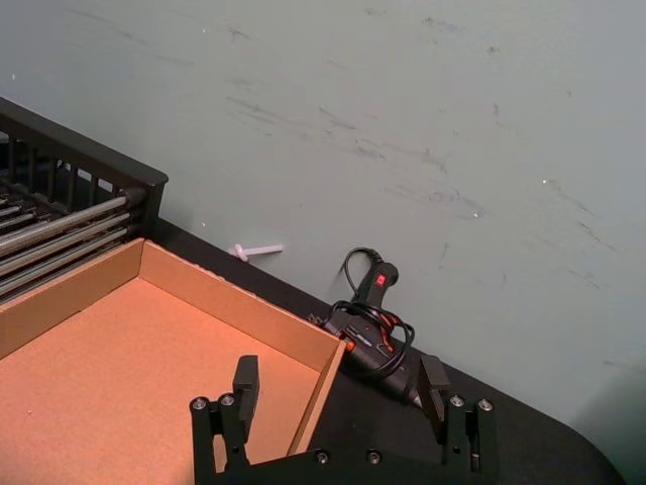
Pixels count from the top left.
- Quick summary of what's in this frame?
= An open, empty cardboard box sits on a black surface next to a black corded tool with a red switch, with a scuffed pale wall behind and black gripper fingers at the bottom edge.
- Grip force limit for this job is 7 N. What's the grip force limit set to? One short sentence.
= The grip force limit is 7 N.
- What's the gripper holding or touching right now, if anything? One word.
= Nothing
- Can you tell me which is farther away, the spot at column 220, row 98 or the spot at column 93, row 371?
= spot at column 220, row 98
